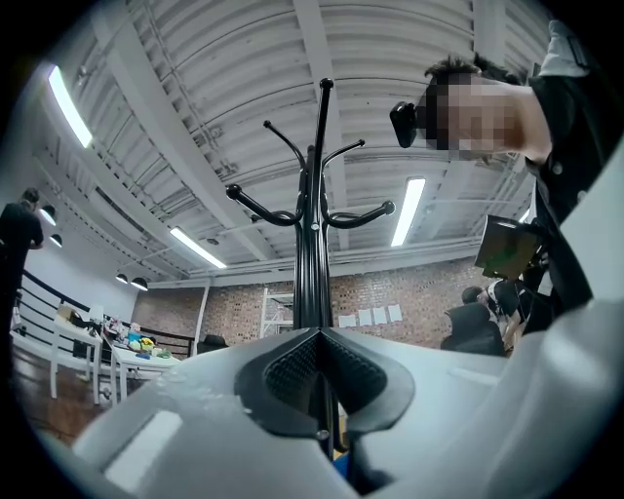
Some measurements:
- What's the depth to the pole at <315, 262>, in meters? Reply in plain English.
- The z-distance from the camera to the pole at <315, 262> is 0.174 m.
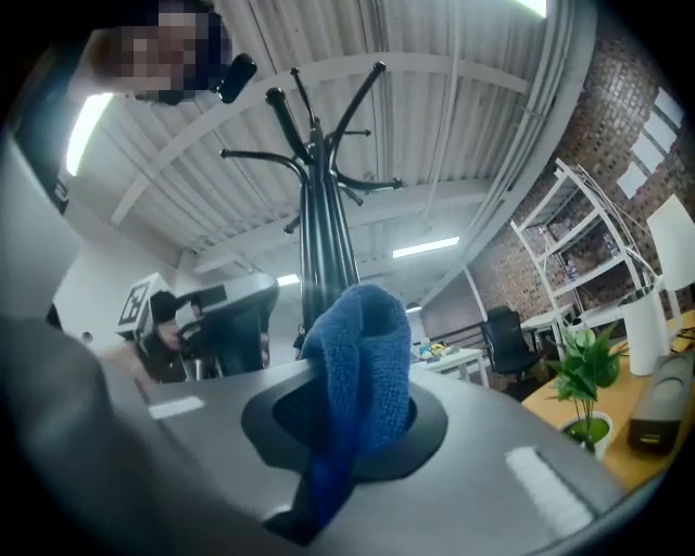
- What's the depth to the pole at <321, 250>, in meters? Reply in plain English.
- The z-distance from the camera to the pole at <321, 250> is 0.162 m.
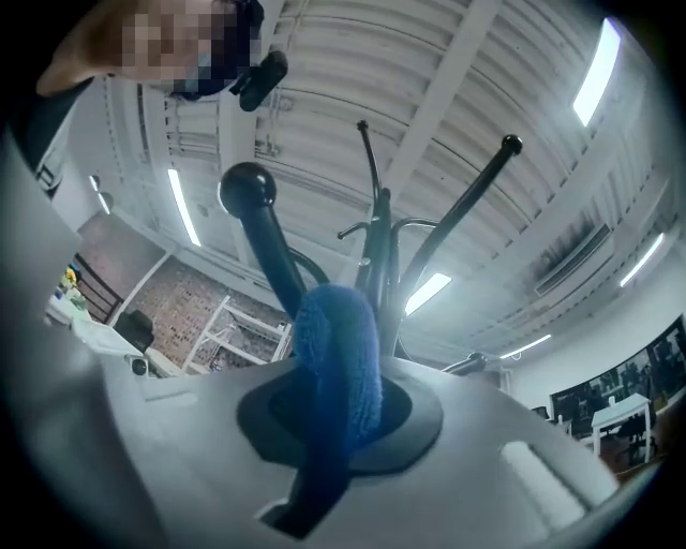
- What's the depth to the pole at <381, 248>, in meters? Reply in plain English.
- The z-distance from the camera to the pole at <381, 248> is 0.181 m.
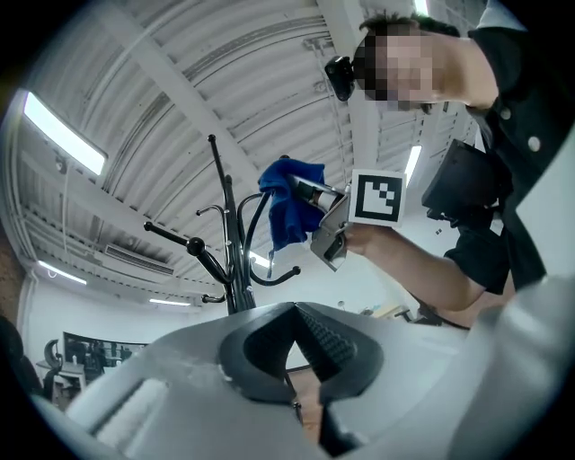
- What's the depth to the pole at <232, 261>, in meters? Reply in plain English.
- The z-distance from the camera to the pole at <232, 261> is 0.237 m.
